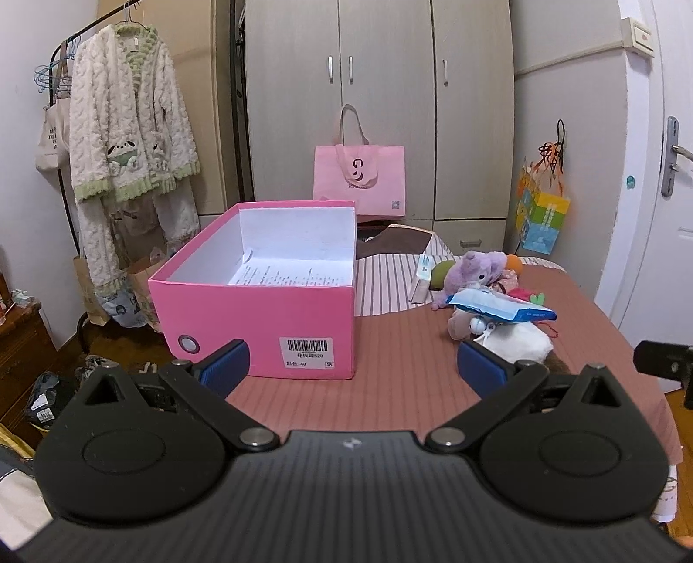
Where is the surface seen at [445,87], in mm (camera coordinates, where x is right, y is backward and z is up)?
(369, -1020, 720)

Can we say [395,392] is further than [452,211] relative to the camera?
No

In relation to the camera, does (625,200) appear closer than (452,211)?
Yes

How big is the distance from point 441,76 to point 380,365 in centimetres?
112.0

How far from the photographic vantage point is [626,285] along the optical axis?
0.663m

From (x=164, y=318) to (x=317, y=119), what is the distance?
996 millimetres

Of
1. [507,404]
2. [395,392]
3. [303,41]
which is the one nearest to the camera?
[507,404]

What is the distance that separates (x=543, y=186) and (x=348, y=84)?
75.1 cm

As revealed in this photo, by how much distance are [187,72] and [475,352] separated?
1.456 metres

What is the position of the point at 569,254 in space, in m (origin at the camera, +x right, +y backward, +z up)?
(0.679, -0.822, 0.074)

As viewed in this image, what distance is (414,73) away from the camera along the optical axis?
99.6 centimetres

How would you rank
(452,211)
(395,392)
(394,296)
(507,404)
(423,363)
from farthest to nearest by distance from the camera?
1. (452,211)
2. (394,296)
3. (423,363)
4. (395,392)
5. (507,404)

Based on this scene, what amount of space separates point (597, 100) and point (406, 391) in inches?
35.42

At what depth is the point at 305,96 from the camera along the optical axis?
1029 millimetres

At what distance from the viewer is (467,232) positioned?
4.258ft

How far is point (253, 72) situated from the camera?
0.976m

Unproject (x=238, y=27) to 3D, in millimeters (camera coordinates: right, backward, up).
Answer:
(-472, -1022, 1080)

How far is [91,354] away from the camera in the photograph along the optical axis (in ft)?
3.994

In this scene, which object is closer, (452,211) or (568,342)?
(568,342)

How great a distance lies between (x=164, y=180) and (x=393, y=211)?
0.847 metres

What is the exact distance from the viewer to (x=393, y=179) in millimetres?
1062

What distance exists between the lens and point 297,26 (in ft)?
2.943

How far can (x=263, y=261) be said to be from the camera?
22.17 inches
